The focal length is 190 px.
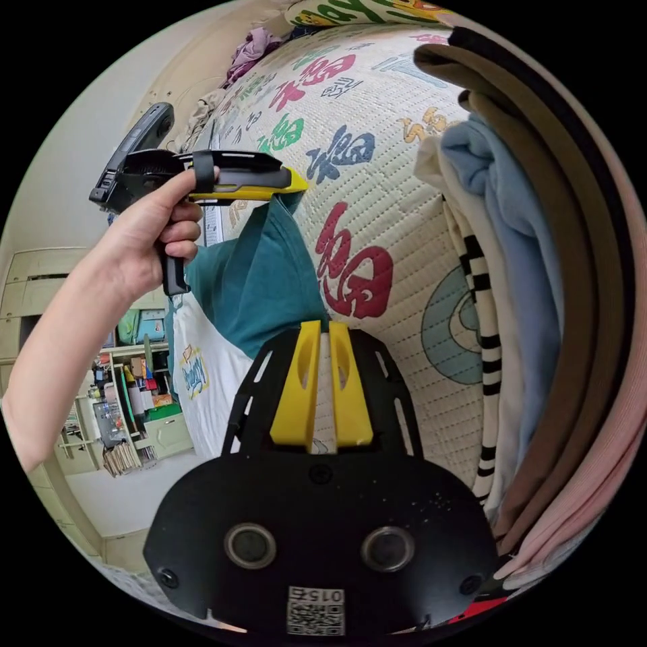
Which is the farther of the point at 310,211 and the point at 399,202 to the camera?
the point at 310,211

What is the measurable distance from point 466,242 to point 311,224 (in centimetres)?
15.9

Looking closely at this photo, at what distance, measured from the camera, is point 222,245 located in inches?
12.27

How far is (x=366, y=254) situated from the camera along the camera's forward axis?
0.163 m

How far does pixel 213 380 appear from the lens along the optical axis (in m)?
0.338

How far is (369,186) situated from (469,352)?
17.6cm

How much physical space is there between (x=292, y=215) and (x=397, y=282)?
156mm

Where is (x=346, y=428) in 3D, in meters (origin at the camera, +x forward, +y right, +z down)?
(0.062, 0.007, 0.035)

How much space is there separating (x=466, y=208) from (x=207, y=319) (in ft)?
1.367

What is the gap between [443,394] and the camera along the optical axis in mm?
139

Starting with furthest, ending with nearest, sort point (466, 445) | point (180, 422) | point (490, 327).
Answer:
point (180, 422) → point (466, 445) → point (490, 327)

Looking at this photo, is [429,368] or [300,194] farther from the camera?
[300,194]

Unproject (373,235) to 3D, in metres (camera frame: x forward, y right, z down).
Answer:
(0.158, 0.042, -0.086)

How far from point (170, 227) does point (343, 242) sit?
7.27 inches

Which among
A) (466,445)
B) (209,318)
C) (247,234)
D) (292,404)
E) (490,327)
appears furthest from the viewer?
(209,318)

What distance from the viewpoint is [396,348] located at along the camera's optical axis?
0.158m

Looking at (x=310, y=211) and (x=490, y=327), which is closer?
(x=490, y=327)

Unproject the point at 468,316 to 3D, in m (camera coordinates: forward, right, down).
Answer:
(0.124, 0.112, -0.011)

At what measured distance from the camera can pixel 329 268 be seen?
189 mm

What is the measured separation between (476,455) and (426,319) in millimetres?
141

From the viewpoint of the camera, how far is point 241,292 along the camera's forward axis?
270mm

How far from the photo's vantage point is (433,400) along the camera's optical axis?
144 millimetres

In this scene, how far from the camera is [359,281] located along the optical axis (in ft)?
0.561
